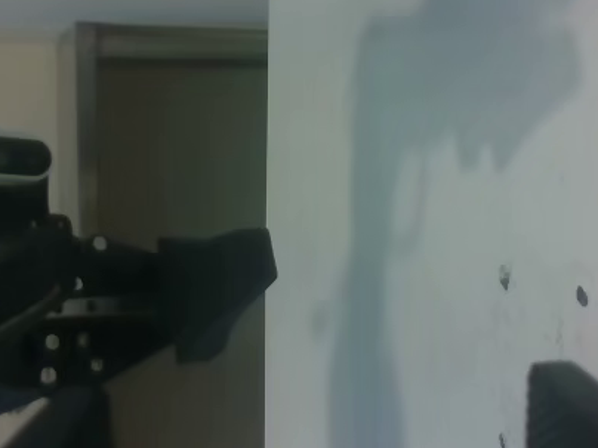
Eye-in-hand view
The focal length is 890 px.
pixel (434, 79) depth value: 47 cm.
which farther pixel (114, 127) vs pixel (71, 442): Pixel (114, 127).
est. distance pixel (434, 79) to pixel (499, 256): 11 cm.
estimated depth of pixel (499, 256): 41 cm.
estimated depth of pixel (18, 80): 96 cm.
